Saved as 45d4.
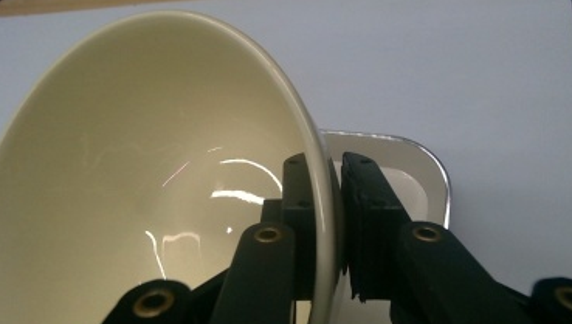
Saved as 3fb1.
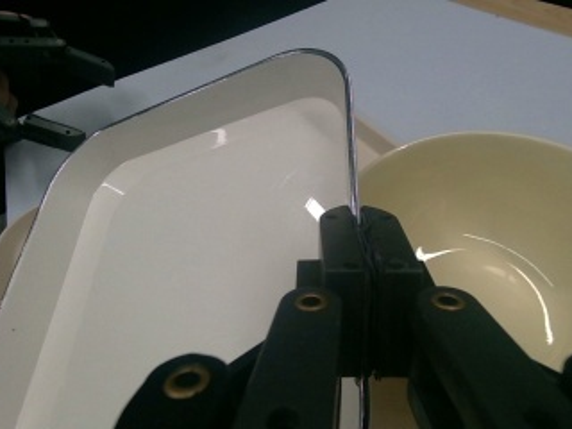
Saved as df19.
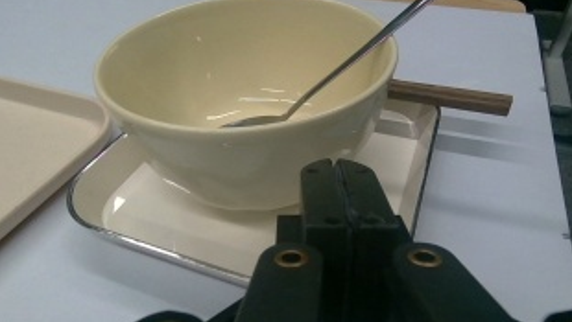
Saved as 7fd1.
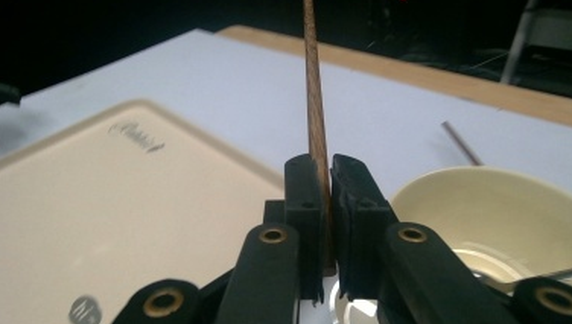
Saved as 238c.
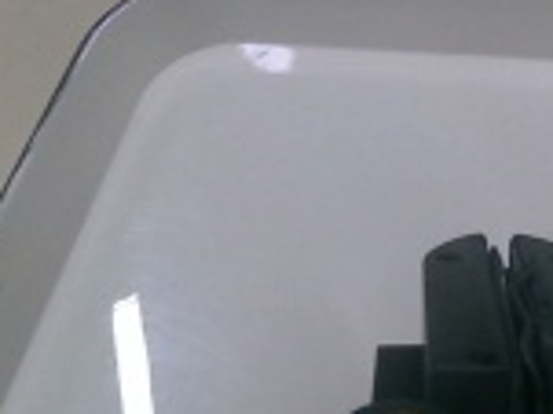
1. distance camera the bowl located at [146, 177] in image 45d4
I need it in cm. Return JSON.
{"estimate_cm": 17.4}
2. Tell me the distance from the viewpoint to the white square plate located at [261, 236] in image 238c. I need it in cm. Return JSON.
{"estimate_cm": 17.9}
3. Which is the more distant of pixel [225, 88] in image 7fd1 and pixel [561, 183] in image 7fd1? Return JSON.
{"estimate": "pixel [225, 88] in image 7fd1"}
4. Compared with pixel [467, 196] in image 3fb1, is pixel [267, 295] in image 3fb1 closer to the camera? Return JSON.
{"estimate": true}
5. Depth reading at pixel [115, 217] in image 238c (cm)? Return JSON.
{"estimate_cm": 19.1}
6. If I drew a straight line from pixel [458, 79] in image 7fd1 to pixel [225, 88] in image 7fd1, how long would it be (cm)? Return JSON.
{"estimate_cm": 33.5}
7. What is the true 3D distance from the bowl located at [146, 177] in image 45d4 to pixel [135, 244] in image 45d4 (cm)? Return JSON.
{"estimate_cm": 3.4}
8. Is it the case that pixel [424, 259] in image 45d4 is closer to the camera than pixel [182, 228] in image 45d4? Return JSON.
{"estimate": true}
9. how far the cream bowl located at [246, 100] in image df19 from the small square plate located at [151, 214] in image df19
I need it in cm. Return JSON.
{"estimate_cm": 7.9}
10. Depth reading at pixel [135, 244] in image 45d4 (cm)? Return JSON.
{"estimate_cm": 17.1}
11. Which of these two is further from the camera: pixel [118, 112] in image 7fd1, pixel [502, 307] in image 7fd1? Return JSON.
{"estimate": "pixel [118, 112] in image 7fd1"}
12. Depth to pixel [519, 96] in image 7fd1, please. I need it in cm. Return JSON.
{"estimate_cm": 41.7}
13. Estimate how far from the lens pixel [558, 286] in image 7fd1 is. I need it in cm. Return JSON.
{"estimate_cm": 5.5}
